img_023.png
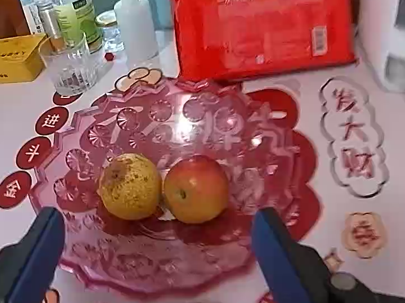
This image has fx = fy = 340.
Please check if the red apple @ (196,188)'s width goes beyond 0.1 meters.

No

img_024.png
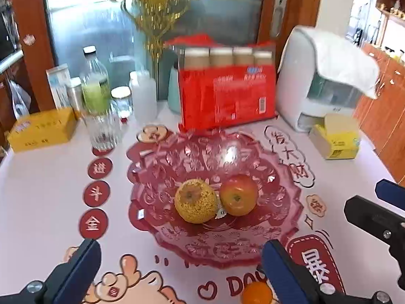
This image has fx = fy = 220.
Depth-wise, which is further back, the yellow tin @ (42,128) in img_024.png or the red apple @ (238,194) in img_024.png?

The yellow tin

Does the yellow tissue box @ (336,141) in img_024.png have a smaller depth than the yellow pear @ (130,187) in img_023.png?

No

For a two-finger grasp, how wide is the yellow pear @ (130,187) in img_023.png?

Approx. 0.067 meters

